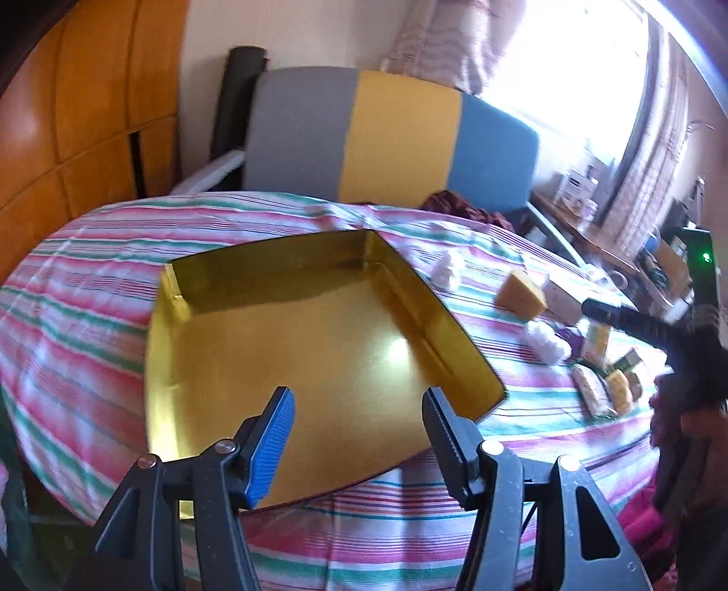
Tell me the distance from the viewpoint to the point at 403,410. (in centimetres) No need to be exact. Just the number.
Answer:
25
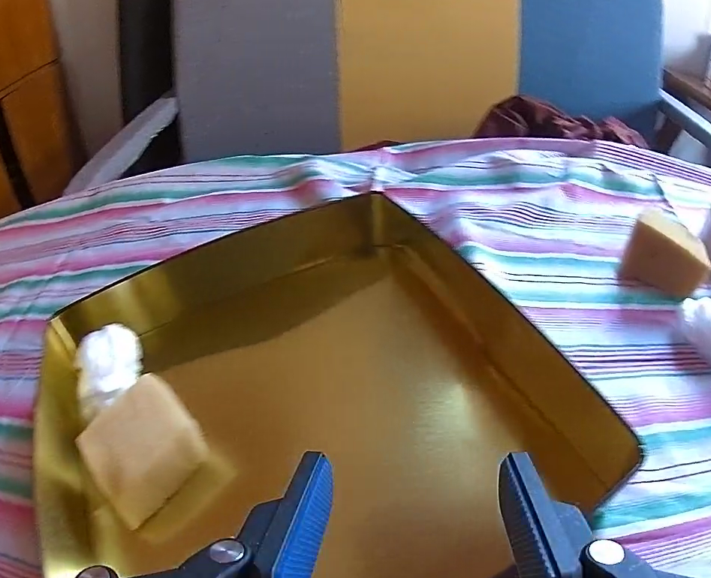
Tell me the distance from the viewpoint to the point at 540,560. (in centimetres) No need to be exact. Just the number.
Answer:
7
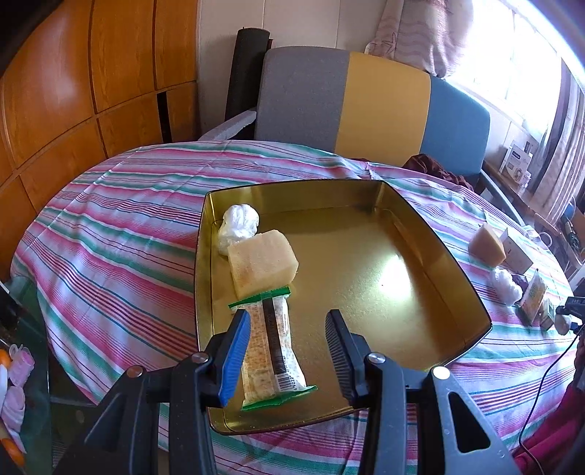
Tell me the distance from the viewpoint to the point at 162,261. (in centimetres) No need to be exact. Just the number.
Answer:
26
